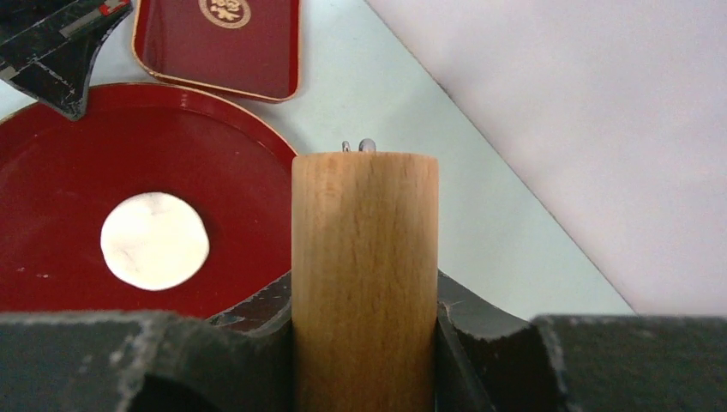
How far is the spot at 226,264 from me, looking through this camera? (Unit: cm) The depth is 34.9cm.
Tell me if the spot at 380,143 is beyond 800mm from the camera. no
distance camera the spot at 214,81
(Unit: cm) About 39.5cm.
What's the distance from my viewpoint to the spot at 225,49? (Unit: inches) The depth is 16.2in.
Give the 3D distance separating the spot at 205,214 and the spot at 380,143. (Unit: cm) Roughly 23.0cm in a straight line.
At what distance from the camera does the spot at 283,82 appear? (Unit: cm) 43.3cm, roughly.
